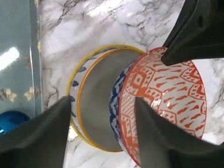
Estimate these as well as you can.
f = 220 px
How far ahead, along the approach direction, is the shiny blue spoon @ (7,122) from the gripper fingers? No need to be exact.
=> roughly 0.04 m
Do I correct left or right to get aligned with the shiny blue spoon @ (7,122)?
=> left
